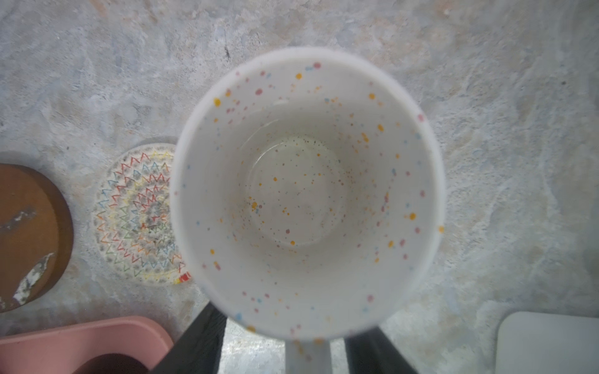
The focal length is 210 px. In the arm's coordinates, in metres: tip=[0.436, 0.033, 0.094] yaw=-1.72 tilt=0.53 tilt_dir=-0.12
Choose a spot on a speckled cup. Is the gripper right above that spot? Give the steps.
Speckled cup: pixel (307, 194)
Going straight down, the gripper lands at: (289, 260)
Gap right in the picture ≈ 0.014 m
Gap up in the picture ≈ 0.051 m
Picture right, in the arm's axes = (cos(yaw), sin(yaw)) = (cos(-1.72), sin(-1.72)) = (-0.149, -0.989)
Picture up, in the arm's axes = (-sin(yaw), cos(yaw)) = (0.989, -0.149)
Move = gap right × picture right + gap up × picture up = 0.014 × (-0.149, -0.989) + 0.051 × (0.989, -0.149) = (0.048, -0.021) m
Target = tip + move = (0.436, 0.033) + (0.048, -0.021) = (0.484, 0.012) m
Length of the move = √(0.048² + (-0.021)²) = 0.052 m
Lined up (within 0.02 m)? 0.052 ≥ 0.02, so no
